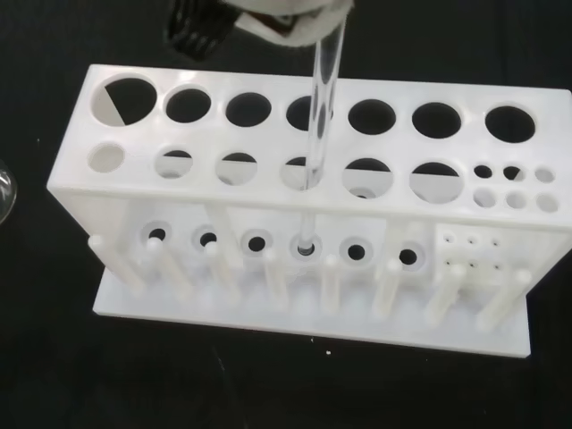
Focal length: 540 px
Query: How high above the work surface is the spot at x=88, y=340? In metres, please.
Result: 0.000 m
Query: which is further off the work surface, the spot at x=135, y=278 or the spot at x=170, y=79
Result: The spot at x=170, y=79
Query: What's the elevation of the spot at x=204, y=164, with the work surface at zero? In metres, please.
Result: 0.089 m
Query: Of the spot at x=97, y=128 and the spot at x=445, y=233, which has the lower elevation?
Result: The spot at x=445, y=233
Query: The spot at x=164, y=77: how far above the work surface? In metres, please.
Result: 0.089 m
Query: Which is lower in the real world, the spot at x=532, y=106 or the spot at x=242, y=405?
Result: The spot at x=242, y=405
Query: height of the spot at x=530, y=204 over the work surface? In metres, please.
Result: 0.091 m
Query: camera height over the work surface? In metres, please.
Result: 0.288 m
